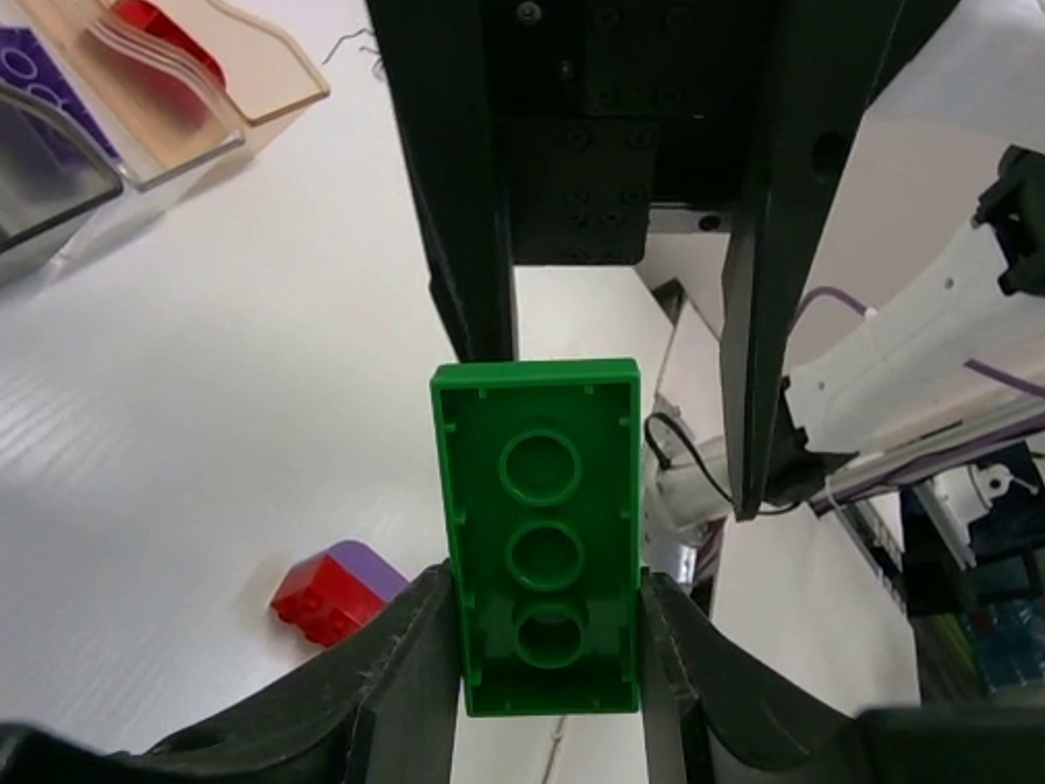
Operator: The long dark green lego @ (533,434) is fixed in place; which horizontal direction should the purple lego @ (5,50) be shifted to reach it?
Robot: right
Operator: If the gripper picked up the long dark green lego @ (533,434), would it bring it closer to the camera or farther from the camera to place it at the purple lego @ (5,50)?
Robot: farther
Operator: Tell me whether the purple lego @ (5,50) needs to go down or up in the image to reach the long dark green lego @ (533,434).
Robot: down
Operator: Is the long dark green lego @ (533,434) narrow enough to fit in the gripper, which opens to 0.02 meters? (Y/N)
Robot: N
